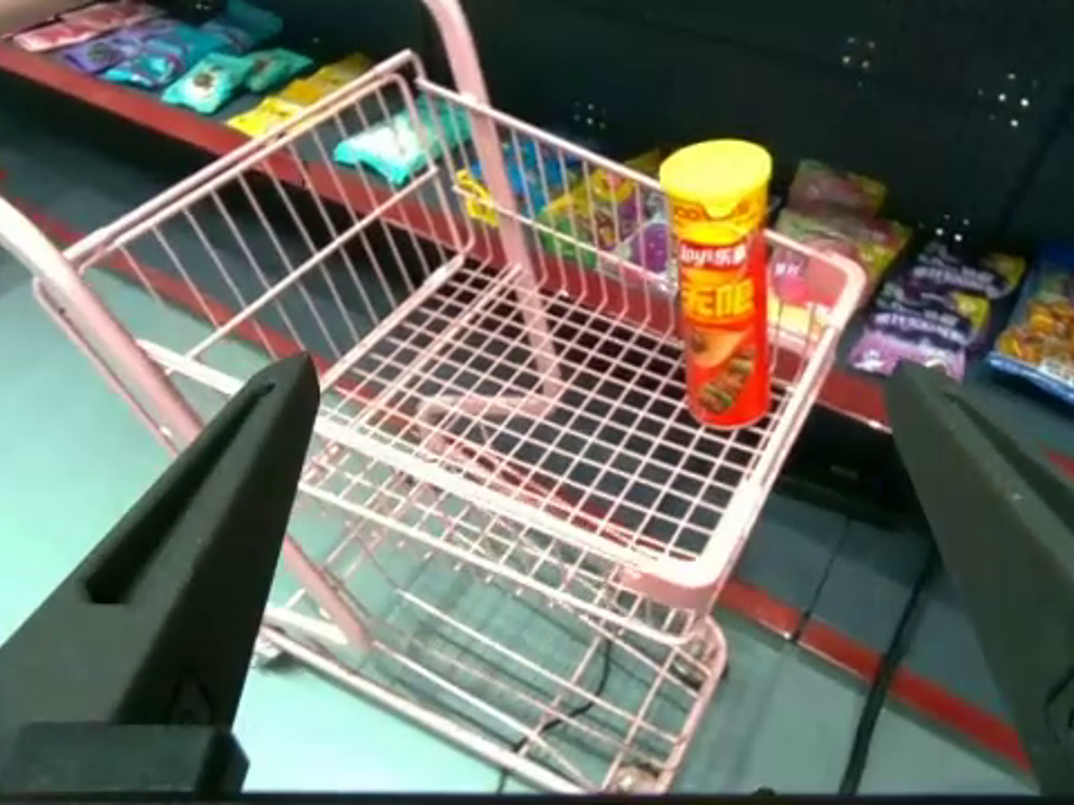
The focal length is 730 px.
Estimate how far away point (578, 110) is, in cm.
103.7
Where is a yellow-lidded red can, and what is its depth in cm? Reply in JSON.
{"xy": [714, 175], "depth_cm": 44.8}
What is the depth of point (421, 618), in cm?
108.2
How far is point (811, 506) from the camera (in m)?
1.080
